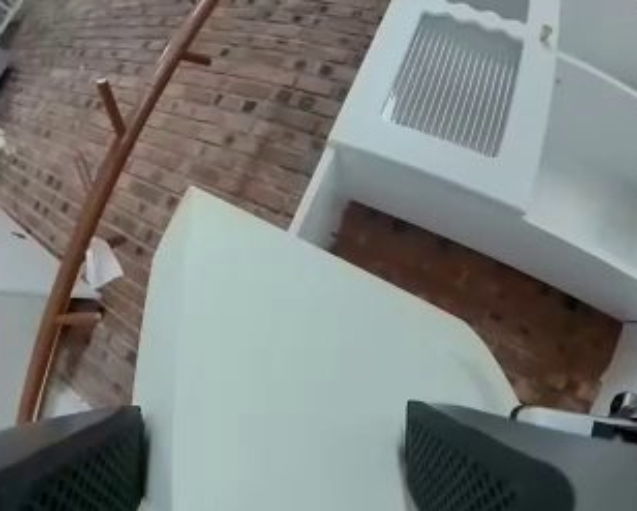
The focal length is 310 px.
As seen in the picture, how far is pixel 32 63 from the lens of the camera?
1.144 meters

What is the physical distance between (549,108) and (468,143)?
5.97 inches

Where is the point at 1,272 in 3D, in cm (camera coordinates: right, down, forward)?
(-80.7, 4.6, 56.5)

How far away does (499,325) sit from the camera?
2.236 ft

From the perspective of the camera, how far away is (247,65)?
34.65 inches

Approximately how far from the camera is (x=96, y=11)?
109.7cm

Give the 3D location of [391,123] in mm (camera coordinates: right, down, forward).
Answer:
(112, -196, 447)

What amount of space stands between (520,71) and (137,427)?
2.015 ft

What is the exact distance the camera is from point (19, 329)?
1.889 ft

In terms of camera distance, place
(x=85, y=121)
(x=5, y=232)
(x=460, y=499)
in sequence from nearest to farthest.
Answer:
(x=460, y=499) → (x=5, y=232) → (x=85, y=121)

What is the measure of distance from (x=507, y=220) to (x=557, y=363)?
46.5cm

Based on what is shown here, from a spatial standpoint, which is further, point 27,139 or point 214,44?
point 27,139

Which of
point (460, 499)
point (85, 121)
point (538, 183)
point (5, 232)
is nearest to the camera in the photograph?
point (460, 499)

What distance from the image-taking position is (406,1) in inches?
18.52

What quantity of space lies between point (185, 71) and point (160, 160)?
1.121 feet

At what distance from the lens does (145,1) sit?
40.68 inches

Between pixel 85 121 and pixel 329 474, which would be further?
pixel 85 121

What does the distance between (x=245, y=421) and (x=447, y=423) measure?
53mm

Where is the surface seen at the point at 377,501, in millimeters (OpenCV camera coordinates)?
(19, 71, 78)

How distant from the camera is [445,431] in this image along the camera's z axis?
75 millimetres

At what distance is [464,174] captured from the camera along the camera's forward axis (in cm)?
41.8

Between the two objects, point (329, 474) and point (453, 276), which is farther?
point (453, 276)

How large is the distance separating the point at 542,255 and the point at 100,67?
161.1 cm
